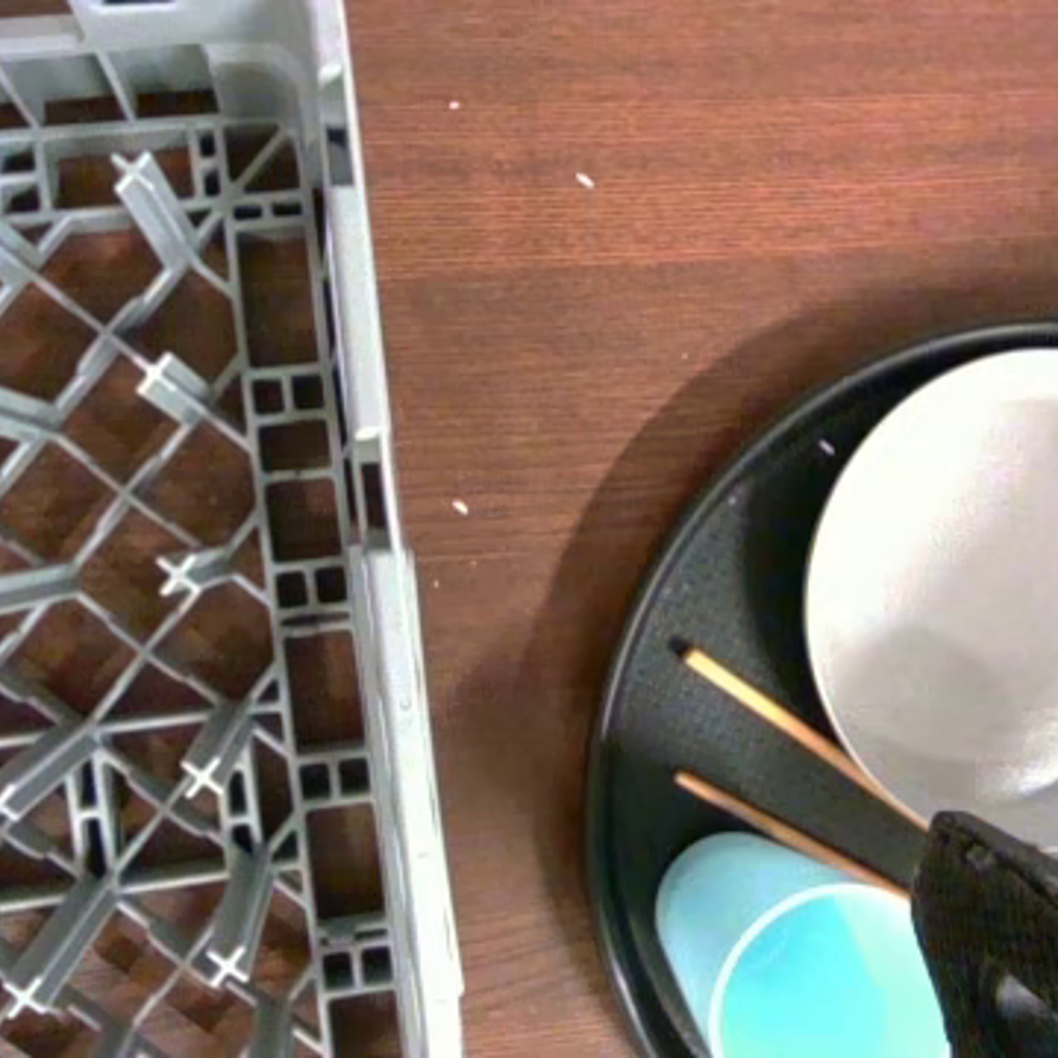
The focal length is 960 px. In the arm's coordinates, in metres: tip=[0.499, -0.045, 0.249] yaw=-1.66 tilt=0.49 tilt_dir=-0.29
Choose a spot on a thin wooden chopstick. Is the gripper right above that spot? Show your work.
Thin wooden chopstick: at (697, 659)
Spot straight below the gripper: (395, 673)
Error right in the image ≈ 0.115 m
Error up in the image ≈ -0.008 m
Image right, in the arm's axes = (cos(yaw), sin(yaw)) = (cos(-1.66), sin(-1.66)) = (-0.089, -0.996)
Image up, in the arm's axes = (-sin(yaw), cos(yaw)) = (0.996, -0.089)
Move = error right * image right + error up * image up = 0.115 * (-0.089, -0.996) + (-0.008) * (0.996, -0.089) = (-0.018, -0.114) m
New position = tip + move = (0.499, -0.045) + (-0.018, -0.114) = (0.481, -0.159) m
Length of the move = sqrt((-0.018)^2 + (-0.114)^2) = 0.115 m
Lined up (within 0.02 m)? 0.115 >= 0.02, so no
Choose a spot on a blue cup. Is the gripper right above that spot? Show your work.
Blue cup: at (794, 983)
Spot straight below the gripper: (395, 673)
Error right in the image ≈ 0.138 m
Error up in the image ≈ -0.114 m
Image right, in the arm's axes = (cos(yaw), sin(yaw)) = (cos(-1.66), sin(-1.66)) = (-0.089, -0.996)
Image up, in the arm's axes = (-sin(yaw), cos(yaw)) = (0.996, -0.089)
Move = error right * image right + error up * image up = 0.138 * (-0.089, -0.996) + (-0.114) * (0.996, -0.089) = (-0.126, -0.127) m
New position = tip + move = (0.499, -0.045) + (-0.126, -0.127) = (0.373, -0.172) m
Length of the move = sqrt((-0.126)^2 + (-0.127)^2) = 0.179 m
Lined up (within 0.02 m)? 0.179 >= 0.02, so no
